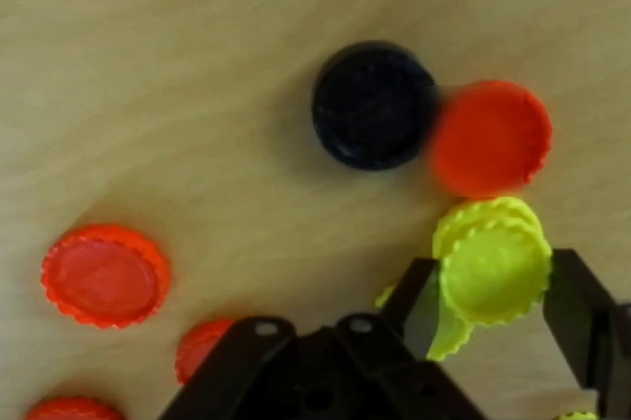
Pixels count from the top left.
If I'm looking through this camera, how far away is the yellow chip at (498, 275) (cm)? Tell me briefly. Answer: Roughly 16.6 cm.
What would you say the width of the red chip at (493, 141) is (cm)? Answer in a sentence. Answer: I'd estimate 3.2 cm.
Estimate the real-world distance between the black chip at (373, 106) and the yellow chip at (498, 275). Answer in cm. Tell me briefly. Answer: Best guess: 5.8 cm.
Estimate depth: the red chip at (493, 141). Answer in cm. Tell me briefly. Answer: Close to 16.0 cm.
Compute the depth of the black chip at (373, 106) in camera coordinates. Answer in cm. Tell me briefly. Answer: About 14.8 cm.
